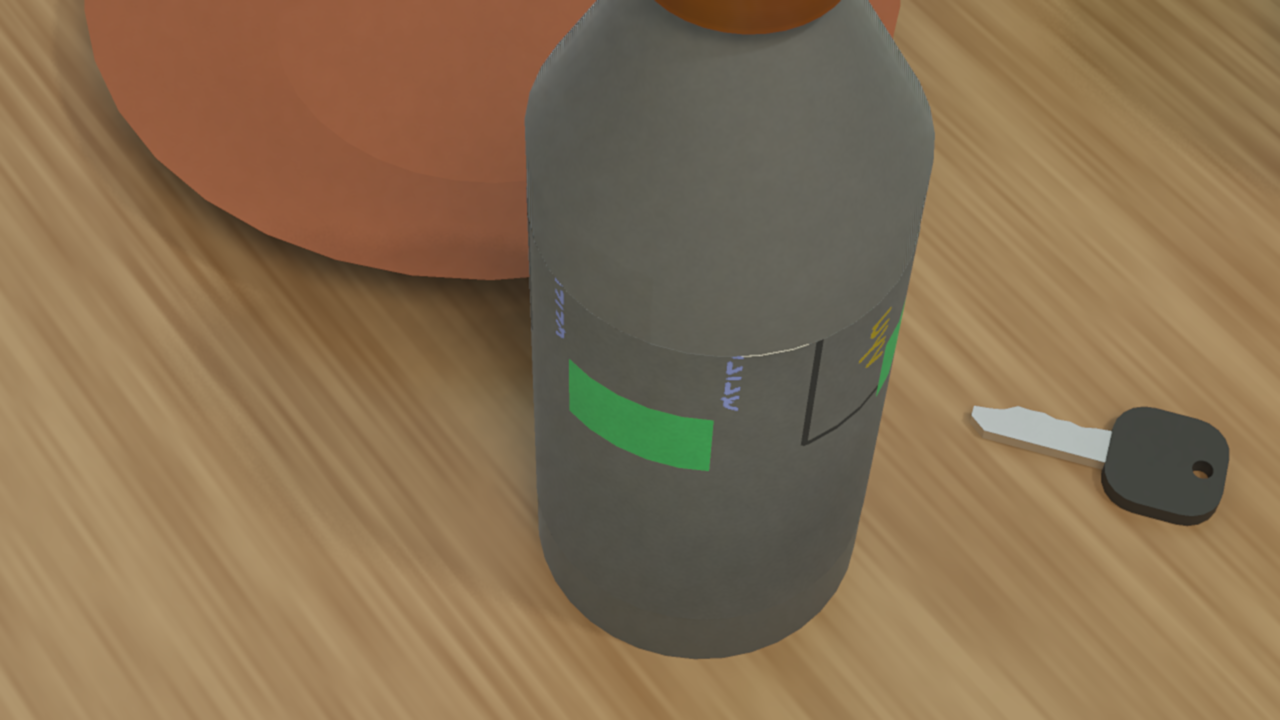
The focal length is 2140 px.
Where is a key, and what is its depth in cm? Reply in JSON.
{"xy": [1129, 456], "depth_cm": 39.9}
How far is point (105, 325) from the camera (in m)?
0.416
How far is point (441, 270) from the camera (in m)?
0.400
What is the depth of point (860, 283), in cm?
29.7
